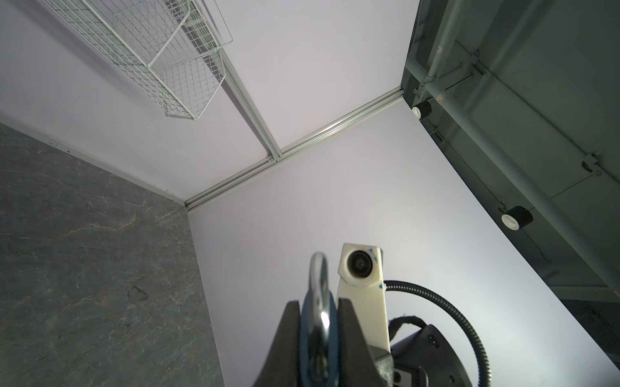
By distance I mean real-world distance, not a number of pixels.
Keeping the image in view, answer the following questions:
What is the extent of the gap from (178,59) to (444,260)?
2.812ft

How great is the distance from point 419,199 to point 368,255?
2.107 feet

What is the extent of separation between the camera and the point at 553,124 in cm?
211.4

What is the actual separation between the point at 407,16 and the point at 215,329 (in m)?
1.05

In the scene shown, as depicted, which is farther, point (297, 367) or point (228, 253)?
point (228, 253)

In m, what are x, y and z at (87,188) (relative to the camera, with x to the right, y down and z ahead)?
(-0.496, -0.005, 0.477)

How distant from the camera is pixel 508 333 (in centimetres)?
60.1

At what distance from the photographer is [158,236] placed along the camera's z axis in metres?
0.61

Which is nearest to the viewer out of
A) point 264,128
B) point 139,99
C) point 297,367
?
point 297,367

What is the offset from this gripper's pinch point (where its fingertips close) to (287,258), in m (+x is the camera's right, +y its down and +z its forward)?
(-0.090, 0.166, 0.648)

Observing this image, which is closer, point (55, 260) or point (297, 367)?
point (297, 367)

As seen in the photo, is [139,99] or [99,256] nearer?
[99,256]

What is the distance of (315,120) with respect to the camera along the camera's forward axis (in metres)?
0.80

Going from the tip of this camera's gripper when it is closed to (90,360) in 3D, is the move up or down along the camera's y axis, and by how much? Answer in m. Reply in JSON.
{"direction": "down", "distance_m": 0.204}

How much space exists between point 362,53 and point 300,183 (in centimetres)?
44.8

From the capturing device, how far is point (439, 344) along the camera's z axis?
20.9 cm

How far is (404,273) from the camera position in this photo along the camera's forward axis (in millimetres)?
684

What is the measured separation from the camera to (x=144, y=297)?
48.6cm

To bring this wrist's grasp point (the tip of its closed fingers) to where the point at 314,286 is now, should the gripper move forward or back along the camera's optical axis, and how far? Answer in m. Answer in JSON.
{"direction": "back", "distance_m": 0.023}

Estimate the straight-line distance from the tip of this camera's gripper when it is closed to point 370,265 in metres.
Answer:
0.11

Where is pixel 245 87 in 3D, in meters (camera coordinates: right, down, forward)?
(-0.178, -0.254, 0.570)

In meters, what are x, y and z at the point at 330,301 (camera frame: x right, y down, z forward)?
(0.006, 0.039, 0.082)

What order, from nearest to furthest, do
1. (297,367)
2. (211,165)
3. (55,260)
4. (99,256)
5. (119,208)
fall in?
(297,367) → (55,260) → (99,256) → (119,208) → (211,165)

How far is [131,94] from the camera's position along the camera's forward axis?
0.48m

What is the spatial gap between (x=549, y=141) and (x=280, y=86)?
115.49 inches

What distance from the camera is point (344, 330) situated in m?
0.07

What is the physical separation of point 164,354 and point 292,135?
67.3 cm
